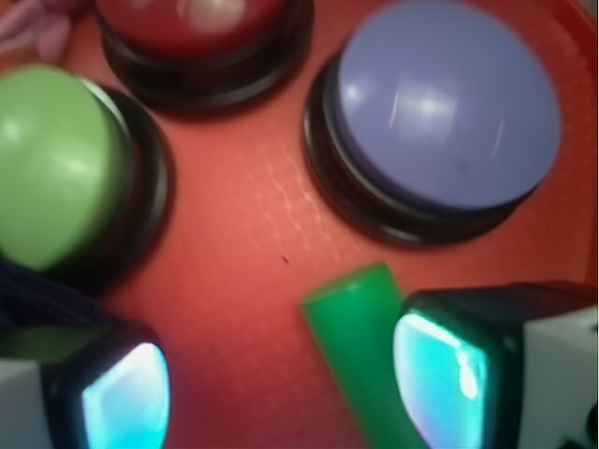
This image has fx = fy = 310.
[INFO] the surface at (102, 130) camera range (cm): 8.4
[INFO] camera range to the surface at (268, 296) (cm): 10.9
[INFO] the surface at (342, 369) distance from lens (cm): 8.9
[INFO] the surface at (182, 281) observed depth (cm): 10.9
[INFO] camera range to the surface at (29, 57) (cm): 12.2
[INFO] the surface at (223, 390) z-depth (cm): 10.3
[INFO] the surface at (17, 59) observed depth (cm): 12.2
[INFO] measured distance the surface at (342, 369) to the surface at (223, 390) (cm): 4.3
